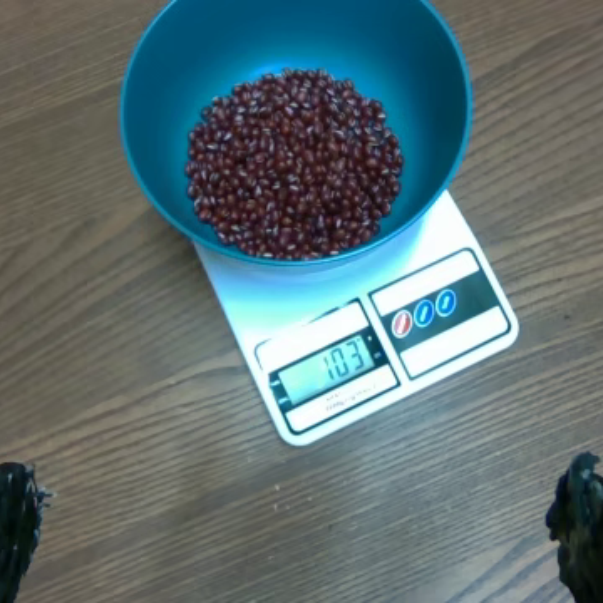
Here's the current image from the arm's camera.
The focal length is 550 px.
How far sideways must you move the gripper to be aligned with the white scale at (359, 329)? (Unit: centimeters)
Right: 3.2 cm.
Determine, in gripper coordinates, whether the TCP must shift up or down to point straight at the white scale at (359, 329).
Down.
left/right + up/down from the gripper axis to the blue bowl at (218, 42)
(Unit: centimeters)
Left: 4.8 cm; up: 6.9 cm.
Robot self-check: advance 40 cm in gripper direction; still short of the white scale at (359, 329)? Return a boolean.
False
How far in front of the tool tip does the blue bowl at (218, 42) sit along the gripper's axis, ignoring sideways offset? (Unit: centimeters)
26.8 cm.
